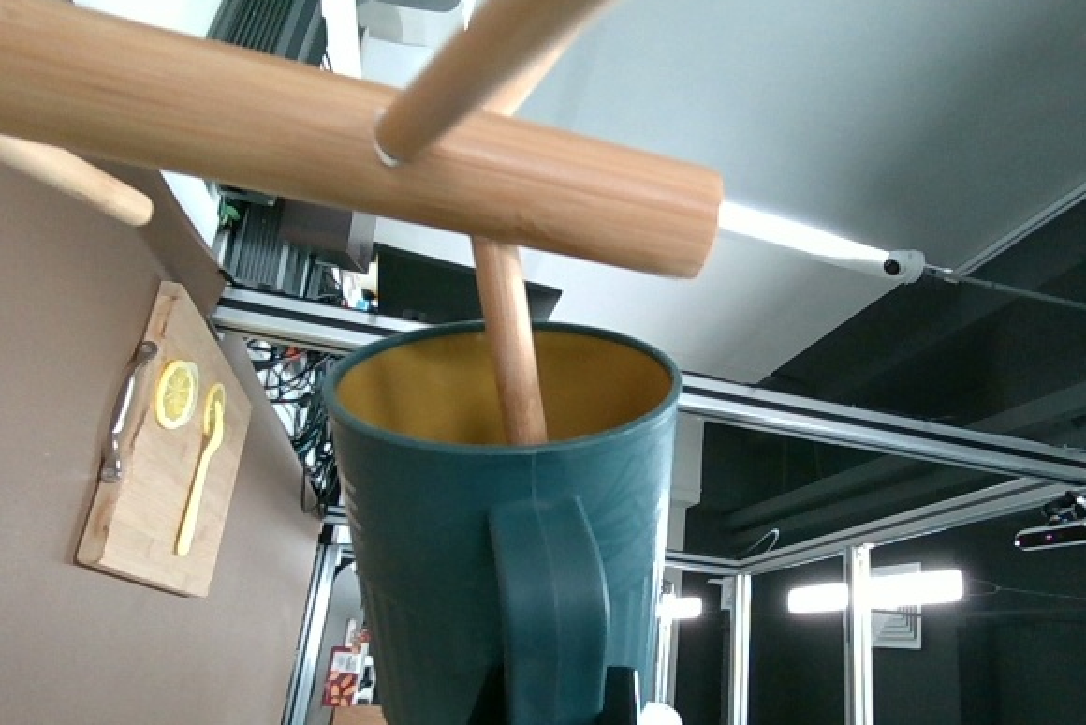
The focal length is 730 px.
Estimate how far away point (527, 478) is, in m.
0.132
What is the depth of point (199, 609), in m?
0.889
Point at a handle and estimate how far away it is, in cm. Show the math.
Pixel: (543, 542)
Edge pixels: (508, 678), (603, 671)
Size in pixels = √((603 − 508)² + (678 − 671)²) = 95 px
Real size ≈ 1.7 cm
Depth = focal length × real size ÷ size in pixels = 730 × 1.7 ÷ 95 = 13.1 cm
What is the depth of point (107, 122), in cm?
12.5
